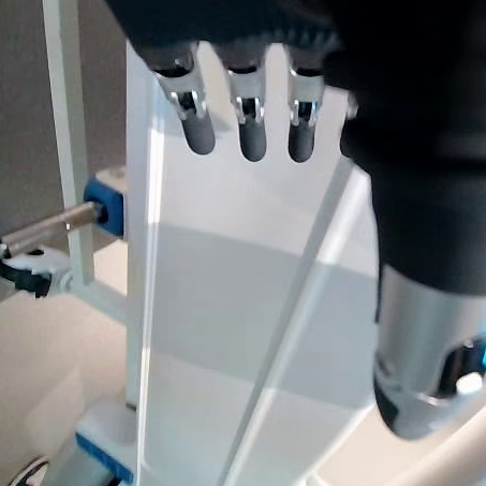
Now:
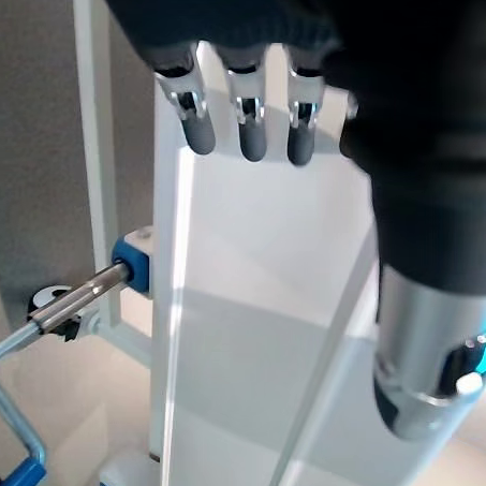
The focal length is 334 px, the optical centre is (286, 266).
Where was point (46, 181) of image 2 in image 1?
[9, 128]
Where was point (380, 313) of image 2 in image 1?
on the gripper
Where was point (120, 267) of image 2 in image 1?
[93, 205]
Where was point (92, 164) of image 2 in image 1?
[59, 107]
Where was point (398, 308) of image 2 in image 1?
on the gripper
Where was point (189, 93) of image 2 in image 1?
on the gripper
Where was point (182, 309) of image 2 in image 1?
[159, 241]
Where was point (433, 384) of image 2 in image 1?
on the gripper
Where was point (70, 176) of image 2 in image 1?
[35, 124]
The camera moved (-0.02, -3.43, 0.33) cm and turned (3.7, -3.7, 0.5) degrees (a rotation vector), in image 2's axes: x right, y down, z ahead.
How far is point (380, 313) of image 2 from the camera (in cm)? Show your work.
Same point in image 1: it moves with the camera, so can't triangulate
Estimated depth ≈ 8.0 cm
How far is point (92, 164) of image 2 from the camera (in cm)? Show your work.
Same point in image 1: (59, 107)
Lens distortion: small
Without the rotation = (59, 107) rotated by (-3.7, 3.7, -0.5) degrees = (94, 140)
Shift in y = 140 - 164 = -24 px
Pixels from centre = 140 - 266 = -126 px
Depth = (focal length · move down - pixels from centre · move ahead) / shift = (334 · (-3.43) - (-126) · 0.33) / (-24) = (-1145.62 - (-41.58)) / (-24) = -1104.04 / (-24) = 46.0 cm
